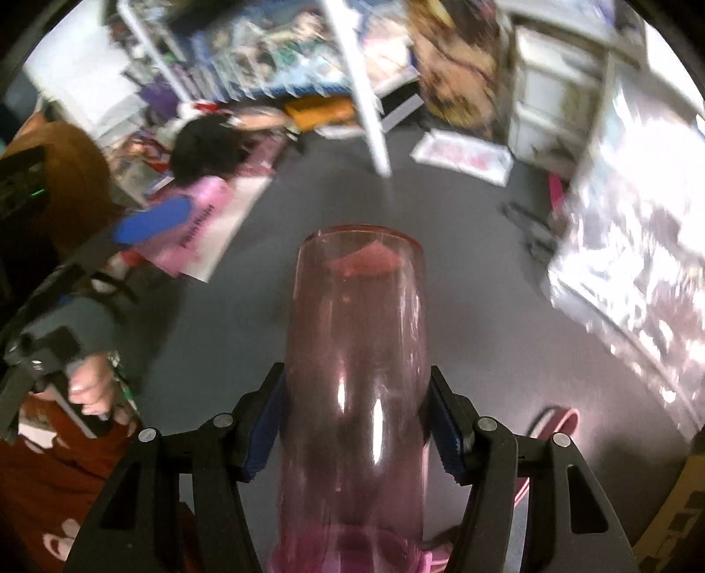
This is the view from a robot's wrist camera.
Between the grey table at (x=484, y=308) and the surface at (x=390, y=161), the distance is 16.2cm.
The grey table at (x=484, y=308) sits 16.0cm from the camera.
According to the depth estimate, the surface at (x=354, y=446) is 7.8cm from the camera.
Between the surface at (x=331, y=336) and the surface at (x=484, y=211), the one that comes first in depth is the surface at (x=331, y=336).
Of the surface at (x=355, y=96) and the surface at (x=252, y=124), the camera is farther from the surface at (x=252, y=124).
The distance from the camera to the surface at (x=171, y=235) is 22.7cm.
